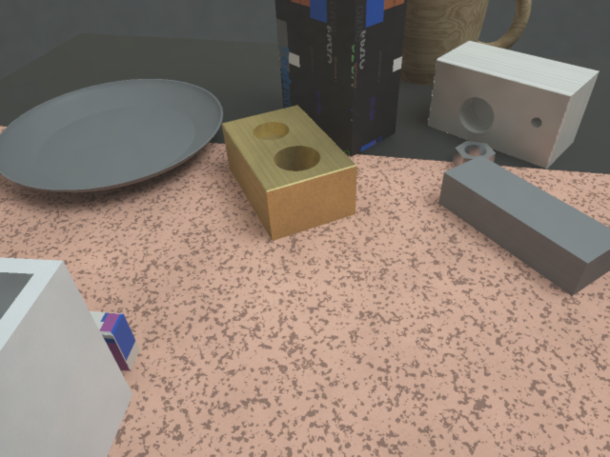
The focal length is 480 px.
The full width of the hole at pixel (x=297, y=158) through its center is 0.02 m.
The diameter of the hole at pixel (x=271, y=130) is 0.02 m.
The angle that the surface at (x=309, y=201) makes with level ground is 90 degrees.
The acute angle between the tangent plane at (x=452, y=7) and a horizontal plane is 88 degrees.
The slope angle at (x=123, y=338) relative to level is 90 degrees.
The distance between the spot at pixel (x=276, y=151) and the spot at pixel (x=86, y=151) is 0.14 m.
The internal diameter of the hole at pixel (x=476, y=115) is 0.02 m.
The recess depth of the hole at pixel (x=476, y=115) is 0.02 m.
